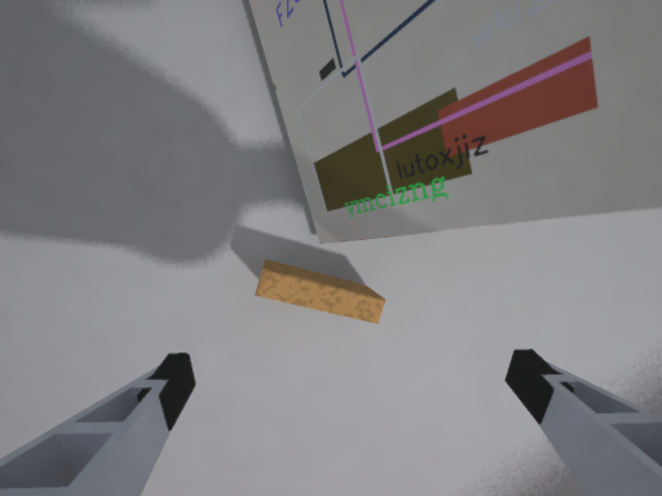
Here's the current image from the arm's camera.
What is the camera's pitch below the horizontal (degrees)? 78
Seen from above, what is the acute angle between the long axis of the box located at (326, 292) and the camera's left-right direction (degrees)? 17
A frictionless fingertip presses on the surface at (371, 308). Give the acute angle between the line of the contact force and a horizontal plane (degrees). 90
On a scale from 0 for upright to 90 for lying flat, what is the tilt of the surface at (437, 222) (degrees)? 28
